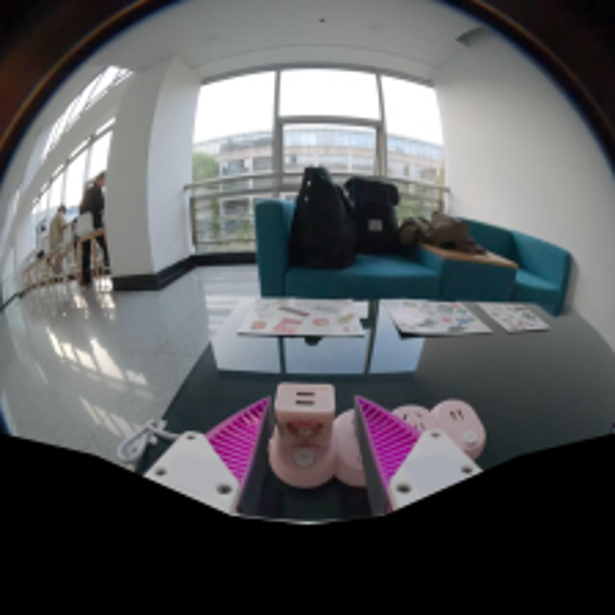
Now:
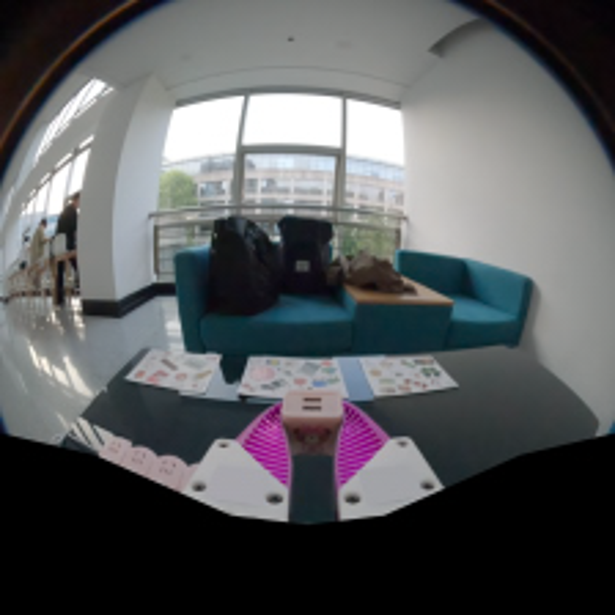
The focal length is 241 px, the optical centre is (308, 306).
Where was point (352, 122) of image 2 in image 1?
[388, 96]
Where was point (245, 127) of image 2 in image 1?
[280, 99]
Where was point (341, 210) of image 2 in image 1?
[385, 179]
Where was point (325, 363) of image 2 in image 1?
[454, 306]
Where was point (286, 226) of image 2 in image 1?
[355, 187]
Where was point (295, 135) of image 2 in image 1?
[333, 107]
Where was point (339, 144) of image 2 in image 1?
[377, 116]
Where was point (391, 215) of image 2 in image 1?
[433, 186]
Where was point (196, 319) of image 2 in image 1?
[281, 274]
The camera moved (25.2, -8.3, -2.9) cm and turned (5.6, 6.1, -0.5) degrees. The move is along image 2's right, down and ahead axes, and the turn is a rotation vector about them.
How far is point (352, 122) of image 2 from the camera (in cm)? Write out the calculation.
Same point in image 1: (388, 96)
Lens distortion: too large to triangulate
Depth ≈ 241.8 cm
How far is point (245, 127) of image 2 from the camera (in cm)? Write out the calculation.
Same point in image 1: (280, 99)
Lens distortion: too large to triangulate
Depth ≈ 241.3 cm
